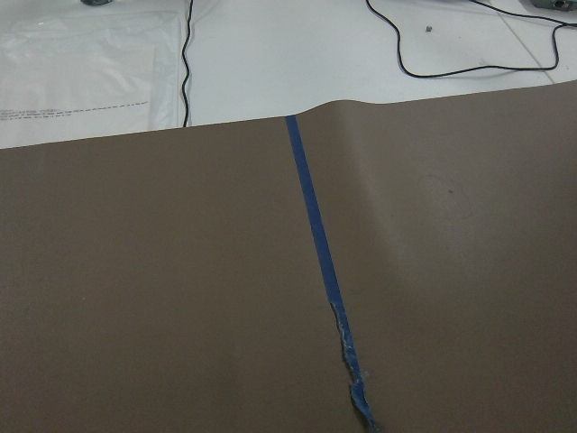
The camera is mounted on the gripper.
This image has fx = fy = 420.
> Say which is more distant from the camera: point (249,354) or point (556,237).
point (556,237)
> Tell me the distance from the camera to point (105,203).
around 35.7cm
> Seen from the camera, which is farther off, point (279,289) or point (507,65)?
point (507,65)
